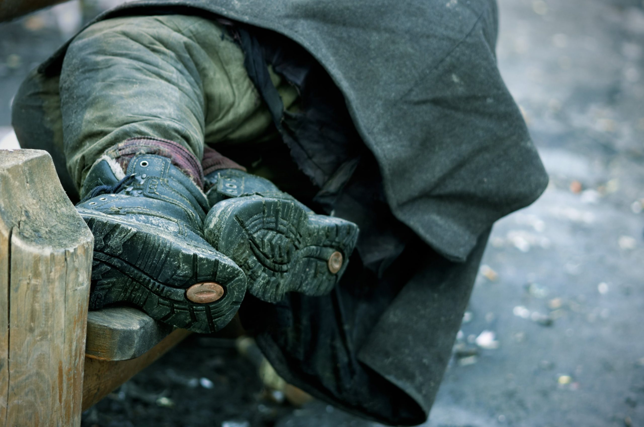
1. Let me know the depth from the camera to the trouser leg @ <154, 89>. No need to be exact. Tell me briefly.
4 feet, roughly.
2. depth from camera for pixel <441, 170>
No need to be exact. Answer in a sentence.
I'd say 5 feet.
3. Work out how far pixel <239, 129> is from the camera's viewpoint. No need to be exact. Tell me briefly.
Looks like 5 feet.
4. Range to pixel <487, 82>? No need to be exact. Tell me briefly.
5 feet, roughly.
